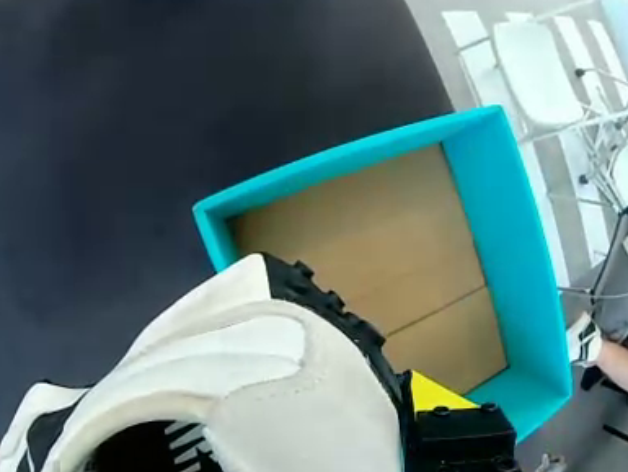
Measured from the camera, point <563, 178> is 1353 millimeters away.
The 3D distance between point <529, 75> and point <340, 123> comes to 836 millimeters.
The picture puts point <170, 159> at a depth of 380 millimeters.
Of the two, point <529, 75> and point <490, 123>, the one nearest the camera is point <490, 123>.
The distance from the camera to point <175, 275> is 382 millimeters.
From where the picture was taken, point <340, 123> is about 407 millimeters away.
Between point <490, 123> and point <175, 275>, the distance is 388 millimeters.
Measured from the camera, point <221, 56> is 385 millimeters away.
